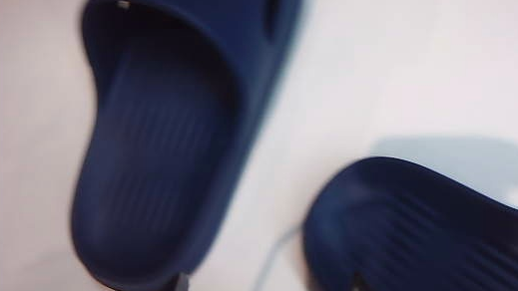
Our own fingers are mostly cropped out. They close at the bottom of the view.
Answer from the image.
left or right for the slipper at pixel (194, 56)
Left.
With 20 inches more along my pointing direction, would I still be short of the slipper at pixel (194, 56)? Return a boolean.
False
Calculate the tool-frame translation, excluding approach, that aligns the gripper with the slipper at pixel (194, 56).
Left by 3.0 inches / down by 2.0 inches.
